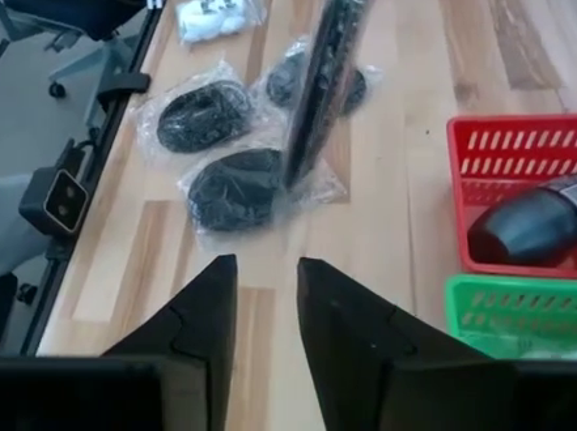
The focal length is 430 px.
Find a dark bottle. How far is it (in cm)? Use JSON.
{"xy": [530, 229], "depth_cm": 25.2}
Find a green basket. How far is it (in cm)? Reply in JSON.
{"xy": [516, 315], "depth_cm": 24.4}
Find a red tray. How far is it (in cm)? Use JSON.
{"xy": [512, 150], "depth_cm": 29.5}
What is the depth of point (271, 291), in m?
0.31
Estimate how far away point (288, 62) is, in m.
0.44
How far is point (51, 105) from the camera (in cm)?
189.9
